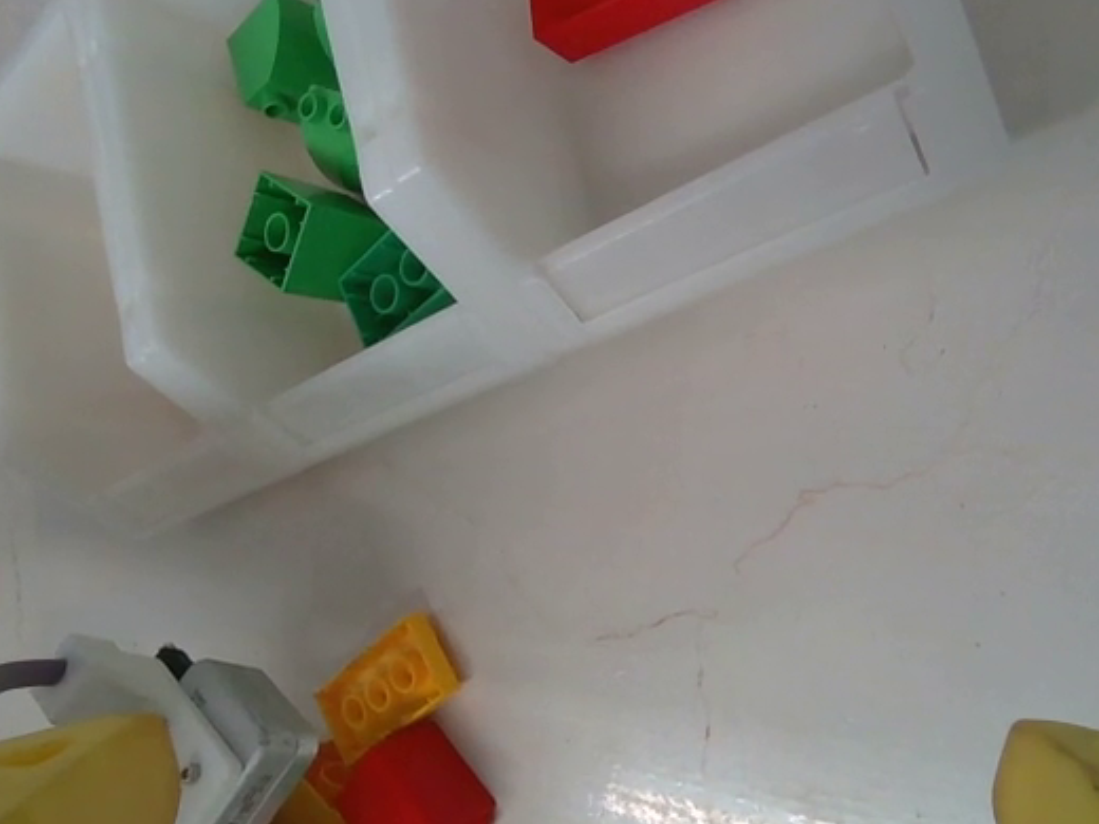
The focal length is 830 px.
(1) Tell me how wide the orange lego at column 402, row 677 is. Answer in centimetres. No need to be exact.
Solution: 3 cm
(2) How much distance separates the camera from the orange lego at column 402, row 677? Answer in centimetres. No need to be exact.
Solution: 30 cm
